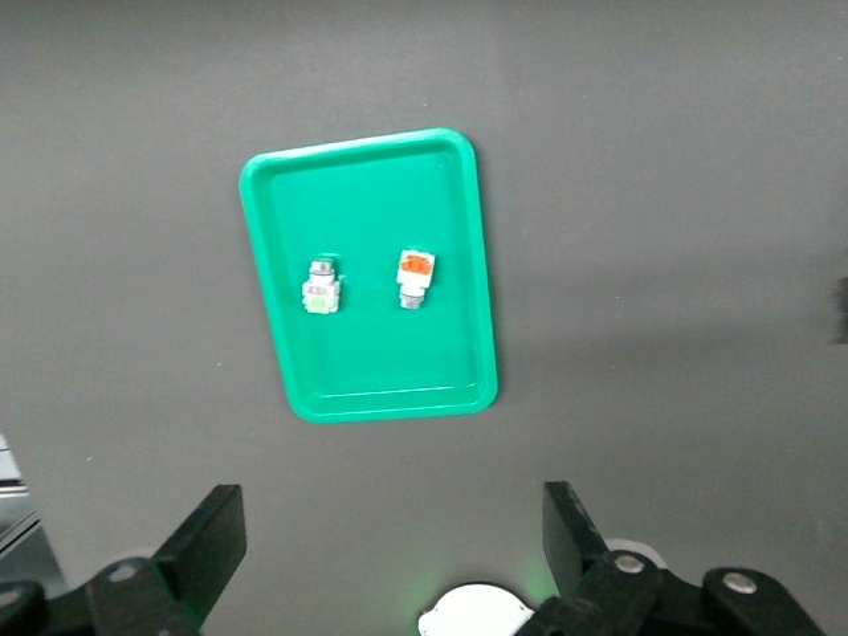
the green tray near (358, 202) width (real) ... 26cm.
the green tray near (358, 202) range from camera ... 59cm.
